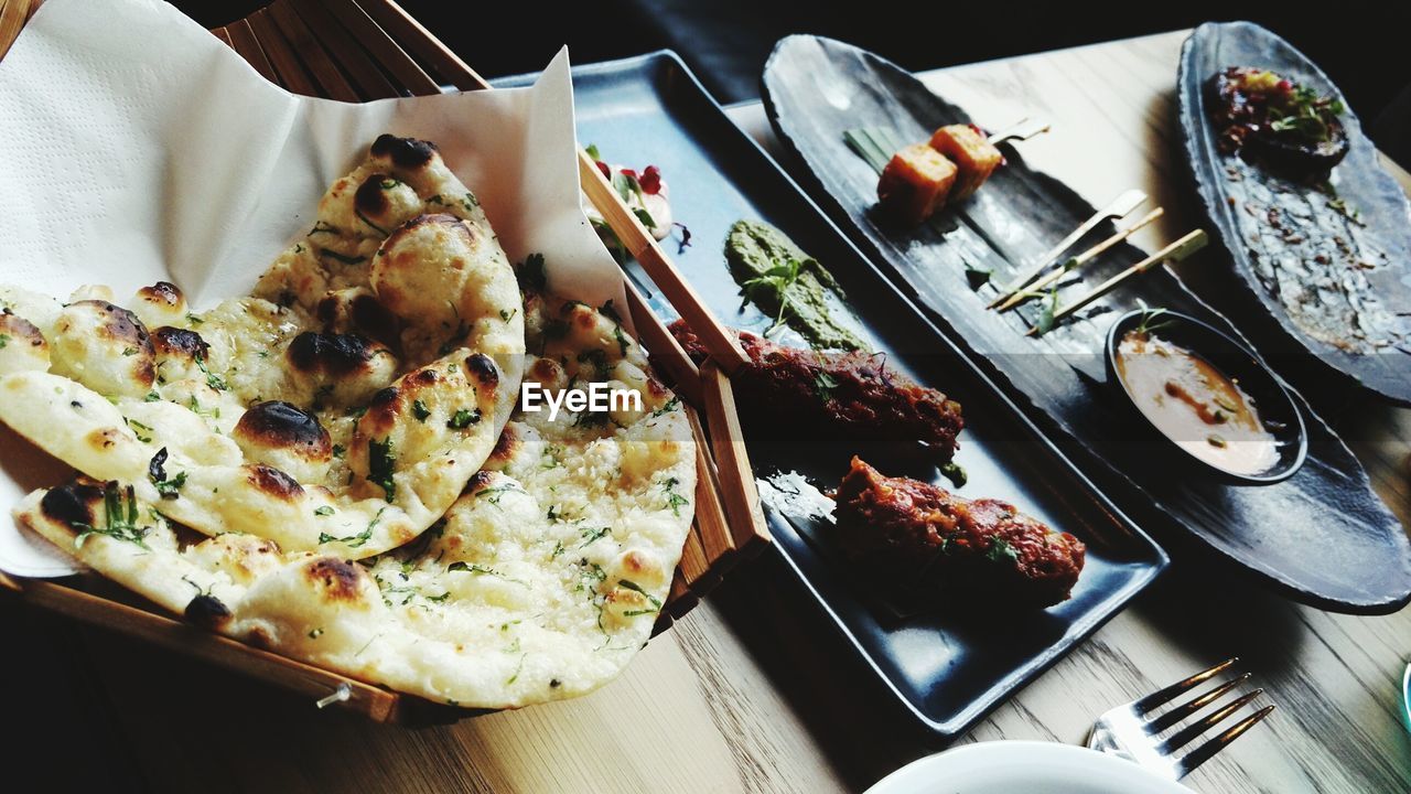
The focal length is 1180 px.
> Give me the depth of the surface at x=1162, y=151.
65.6 cm.
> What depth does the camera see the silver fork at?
37.1 cm.
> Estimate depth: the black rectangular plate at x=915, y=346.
47.7 cm.
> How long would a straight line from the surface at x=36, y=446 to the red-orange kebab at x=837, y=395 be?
24.8 cm.
